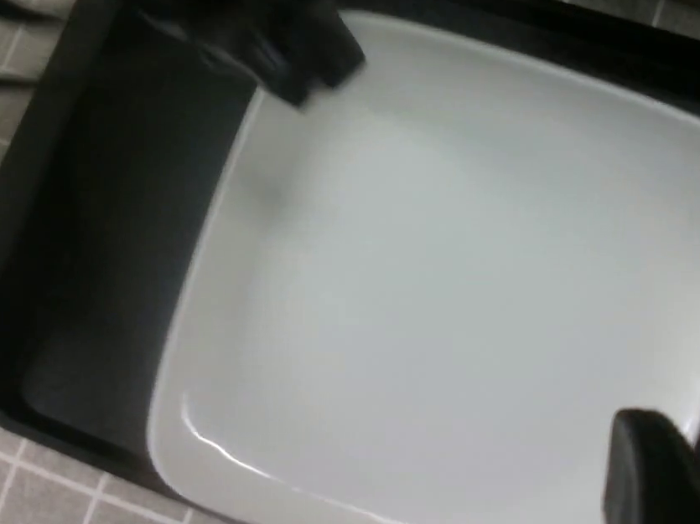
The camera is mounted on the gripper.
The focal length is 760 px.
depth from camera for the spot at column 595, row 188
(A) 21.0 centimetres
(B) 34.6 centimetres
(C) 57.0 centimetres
(B)
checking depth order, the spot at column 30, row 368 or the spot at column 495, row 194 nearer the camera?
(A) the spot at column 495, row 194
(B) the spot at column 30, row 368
(A)
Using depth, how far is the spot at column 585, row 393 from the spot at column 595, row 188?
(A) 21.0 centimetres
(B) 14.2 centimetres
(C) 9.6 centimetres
(C)
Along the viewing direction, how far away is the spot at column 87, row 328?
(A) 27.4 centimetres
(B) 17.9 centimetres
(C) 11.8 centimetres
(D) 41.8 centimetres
(D)
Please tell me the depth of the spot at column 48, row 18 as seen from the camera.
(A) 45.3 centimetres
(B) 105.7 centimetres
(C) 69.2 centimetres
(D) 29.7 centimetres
(A)
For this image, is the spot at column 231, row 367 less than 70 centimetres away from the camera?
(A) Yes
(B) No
(A)
